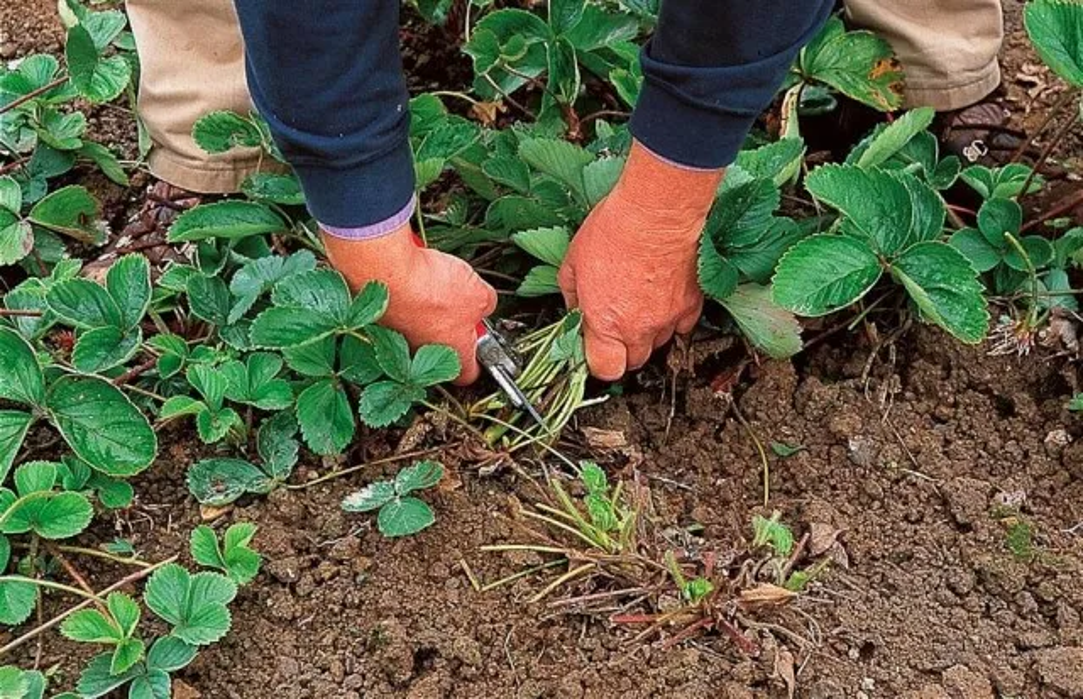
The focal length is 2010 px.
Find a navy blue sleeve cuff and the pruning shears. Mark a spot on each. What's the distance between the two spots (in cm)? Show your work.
Navy blue sleeve cuff: pixel (359, 188), depth ≈ 144.4 cm
Pruning shears: pixel (500, 363), depth ≈ 163.1 cm
Difference across the image ≈ 15.9 cm
Depth difference = 163.1 − 144.4 = 18.7 cm
Distance = √(difference across the image² + depth difference²) = √(15.9² + 18.7²) = 24.5 cm
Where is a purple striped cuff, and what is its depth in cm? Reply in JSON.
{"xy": [374, 227], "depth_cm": 148.6}
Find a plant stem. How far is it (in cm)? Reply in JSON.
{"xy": [361, 467], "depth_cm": 159.7}
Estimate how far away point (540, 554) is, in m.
1.550
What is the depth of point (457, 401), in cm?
163.7
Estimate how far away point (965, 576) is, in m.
1.532
